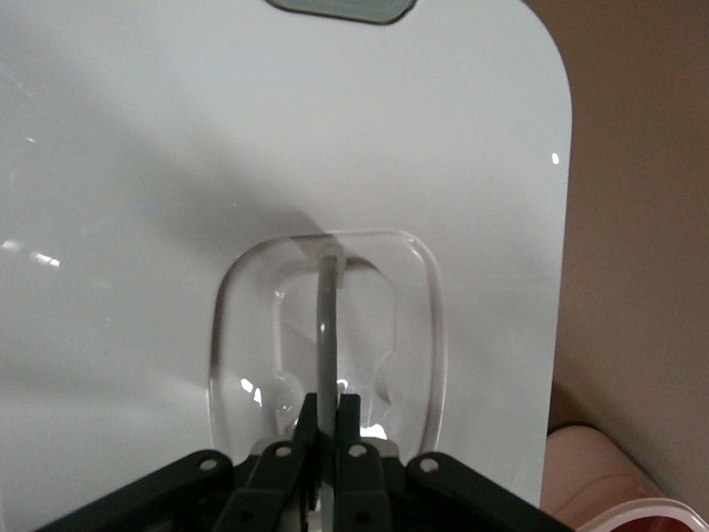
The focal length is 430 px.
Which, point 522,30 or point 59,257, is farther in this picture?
point 522,30

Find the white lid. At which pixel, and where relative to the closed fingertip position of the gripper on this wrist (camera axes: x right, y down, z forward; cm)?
(278, 133), offset (-1.7, -10.9, -1.9)

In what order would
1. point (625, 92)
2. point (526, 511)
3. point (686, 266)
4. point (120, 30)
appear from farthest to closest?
1. point (686, 266)
2. point (625, 92)
3. point (120, 30)
4. point (526, 511)

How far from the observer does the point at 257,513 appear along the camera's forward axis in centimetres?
8.6

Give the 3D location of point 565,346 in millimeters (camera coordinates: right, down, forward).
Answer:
(235, 86, 484)

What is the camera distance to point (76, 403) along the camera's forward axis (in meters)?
0.149

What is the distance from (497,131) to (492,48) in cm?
3.0

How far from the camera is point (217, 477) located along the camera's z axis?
4.21 inches

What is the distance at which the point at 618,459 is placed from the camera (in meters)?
0.466

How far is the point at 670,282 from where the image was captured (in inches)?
18.15

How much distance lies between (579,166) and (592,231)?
2.72 inches

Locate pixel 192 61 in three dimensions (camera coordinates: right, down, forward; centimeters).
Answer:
(-5.2, -6.6, 13.5)

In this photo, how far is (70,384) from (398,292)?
0.122 m

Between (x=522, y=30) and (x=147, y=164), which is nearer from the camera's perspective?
(x=147, y=164)

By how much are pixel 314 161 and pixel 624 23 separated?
14.90 inches

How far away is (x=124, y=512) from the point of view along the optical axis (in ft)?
0.302

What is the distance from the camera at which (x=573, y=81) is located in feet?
1.272

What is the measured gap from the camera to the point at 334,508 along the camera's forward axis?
89mm
